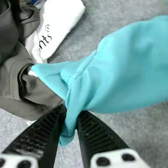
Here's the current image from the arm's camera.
| camera range to the dark olive shirt near column 7, row 63 | 9.9 in. |
| the spot at pixel column 4, row 126 distance from viewpoint | 12.7 in. |
| the spot at pixel column 24, row 110 distance from viewpoint | 10.9 in. |
| depth of the spot at pixel column 19, row 93 | 10.0 in. |
